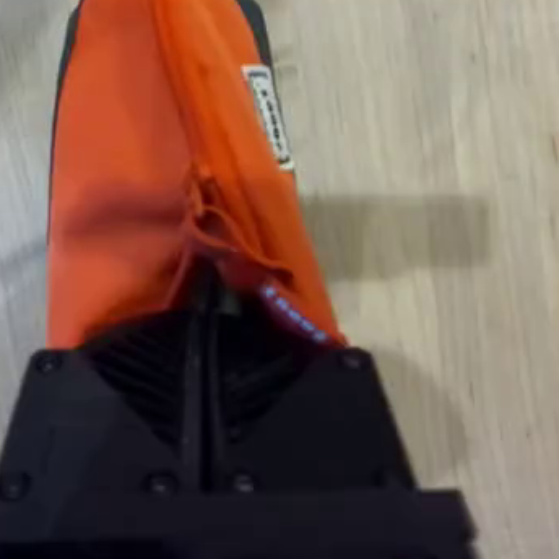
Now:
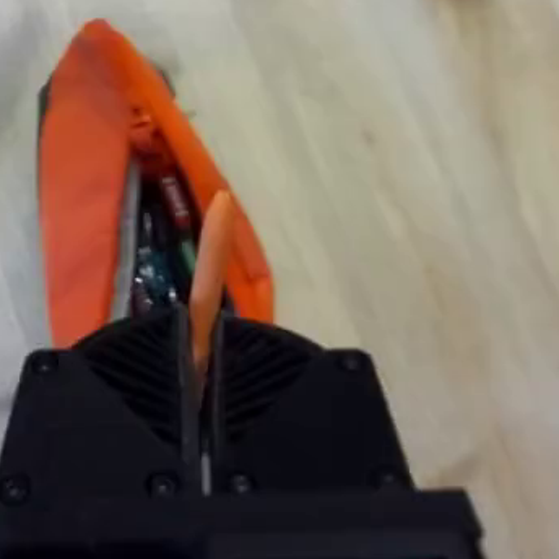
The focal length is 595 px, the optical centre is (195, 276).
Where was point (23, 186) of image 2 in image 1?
[36, 145]
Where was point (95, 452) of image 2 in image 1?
on the gripper
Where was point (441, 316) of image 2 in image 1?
out of view
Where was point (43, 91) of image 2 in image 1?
[72, 19]
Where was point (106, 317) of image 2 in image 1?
hidden
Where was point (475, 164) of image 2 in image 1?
out of view
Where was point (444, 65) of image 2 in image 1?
out of view
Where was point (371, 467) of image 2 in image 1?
on the gripper
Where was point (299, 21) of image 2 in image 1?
out of view
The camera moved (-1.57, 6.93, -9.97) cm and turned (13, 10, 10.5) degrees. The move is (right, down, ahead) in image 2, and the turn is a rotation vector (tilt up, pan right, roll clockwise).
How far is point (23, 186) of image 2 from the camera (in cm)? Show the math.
Match in image 1: (36, 145)
Lens distortion: small
With the camera's turn undone = (36, 145) rotated by (-13, -10, -10.5) degrees = (-88, 320)
Shift in y = 320 - 186 = 134 px
Pixels from centre = 320 - 276 = 44 px
Depth = (focal length * move down - pixels from centre * move ahead) / shift = (595 * 6.93 - 44 * (-9.97)) / 134 = (4123.35 - (-438.68)) / 134 = 4562.03 / 134 = 34.0 cm
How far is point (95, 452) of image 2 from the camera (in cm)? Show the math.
Match in image 1: it moves with the camera, so can't triangulate
Depth: about 12.5 cm
